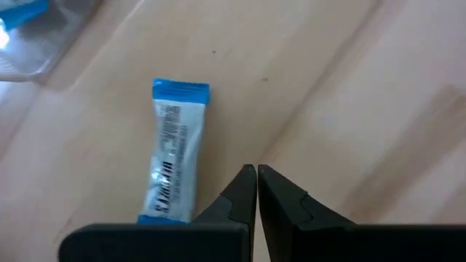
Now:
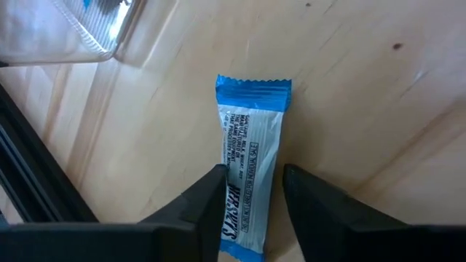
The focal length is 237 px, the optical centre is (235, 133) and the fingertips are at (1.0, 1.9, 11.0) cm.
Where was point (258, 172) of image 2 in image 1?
[187, 149]
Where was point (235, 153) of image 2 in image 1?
[169, 135]
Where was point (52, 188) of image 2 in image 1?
out of view
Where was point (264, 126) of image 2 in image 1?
[191, 114]
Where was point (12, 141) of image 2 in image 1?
out of view
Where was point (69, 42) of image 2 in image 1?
out of view
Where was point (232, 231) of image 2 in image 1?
[164, 205]
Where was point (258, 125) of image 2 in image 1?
[187, 113]
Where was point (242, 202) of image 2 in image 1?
[173, 175]
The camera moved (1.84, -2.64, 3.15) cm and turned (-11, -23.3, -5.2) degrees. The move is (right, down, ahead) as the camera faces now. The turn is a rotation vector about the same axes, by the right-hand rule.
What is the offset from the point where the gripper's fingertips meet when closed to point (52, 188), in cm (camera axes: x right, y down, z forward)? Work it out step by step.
Match in image 1: out of view, so can't triangulate
Depth by eye ≈ 21.0 cm
Right of the camera ≈ -16.5 cm
Down from the camera ≈ 5.0 cm
From the fingertips = (right, down, depth) − fingertips = (-16.5, 5.0, 21.0) − (1.0, 1.9, 11.0) = (-17.5, 3.1, 10.0) cm
Is that point where the fingertips would close? no
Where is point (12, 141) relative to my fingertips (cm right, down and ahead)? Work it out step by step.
Match in image 1: out of view, so can't triangulate
Depth by eye ≈ 22.2 cm
Right of the camera ≈ -21.1 cm
Down from the camera ≈ 0.8 cm
From the fingertips = (right, down, depth) − fingertips = (-21.1, 0.8, 22.2) − (1.0, 1.9, 11.0) = (-22.1, -1.1, 11.2) cm
Is that point where the fingertips would close? no
